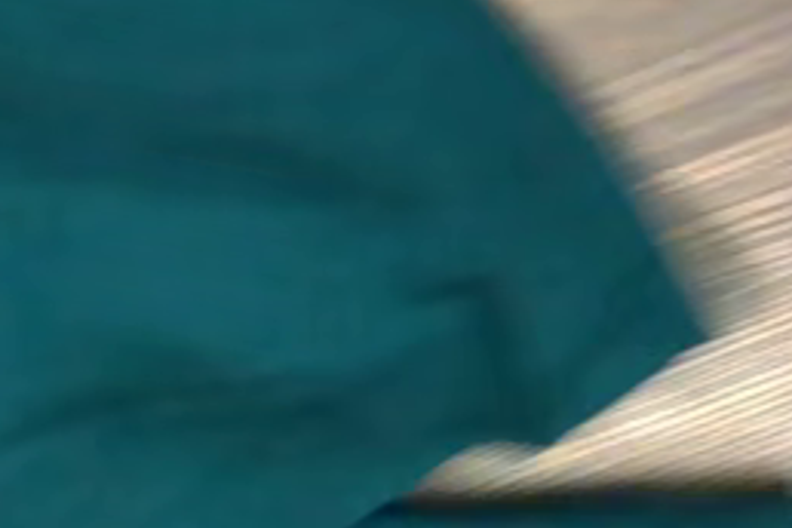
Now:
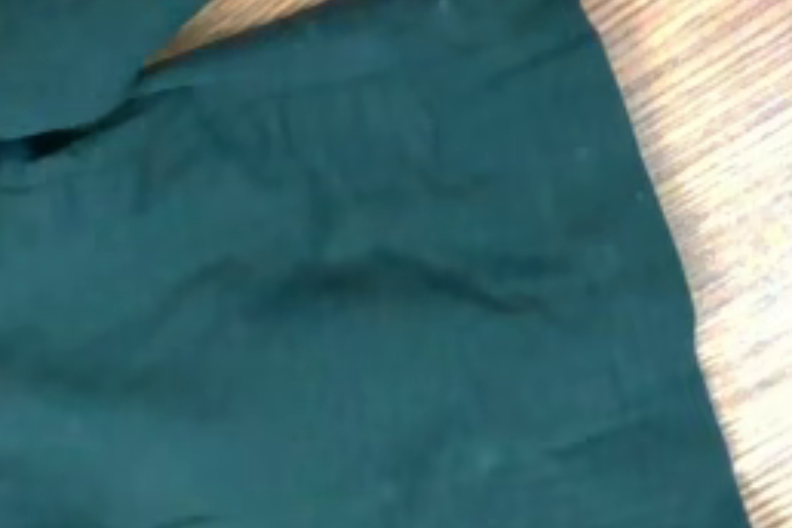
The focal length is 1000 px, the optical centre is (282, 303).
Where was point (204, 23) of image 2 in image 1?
[444, 484]
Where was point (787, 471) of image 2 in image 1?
out of view
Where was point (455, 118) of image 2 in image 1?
out of view
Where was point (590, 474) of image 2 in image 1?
out of view
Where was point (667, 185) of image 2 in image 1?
out of view
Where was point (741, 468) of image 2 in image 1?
out of view
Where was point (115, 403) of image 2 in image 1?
out of view
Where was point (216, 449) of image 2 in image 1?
out of view
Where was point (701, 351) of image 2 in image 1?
out of view
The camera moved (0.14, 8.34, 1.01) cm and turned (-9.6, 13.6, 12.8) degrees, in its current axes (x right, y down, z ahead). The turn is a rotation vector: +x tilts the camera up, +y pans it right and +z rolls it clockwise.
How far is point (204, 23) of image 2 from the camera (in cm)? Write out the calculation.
In image 1: (444, 484)
Lens distortion: small
Without the rotation = (444, 484) rotated by (9.6, -13.6, -12.8) degrees = (222, 301)
Parallax in y = 301 - 23 = 278 px
Pixels from centre = 301 - 303 = -2 px
Depth = (focal length * move down - pixels from centre * move ahead) / parallax = (1000 * 8.34 - (-2) * 1.01) / 278 = (8340 - (-2.02)) / 278 = 8342.02 / 278 = 30.0 cm
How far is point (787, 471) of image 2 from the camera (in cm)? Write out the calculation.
In image 1: out of view, so can't triangulate
Depth ~ 31.0 cm
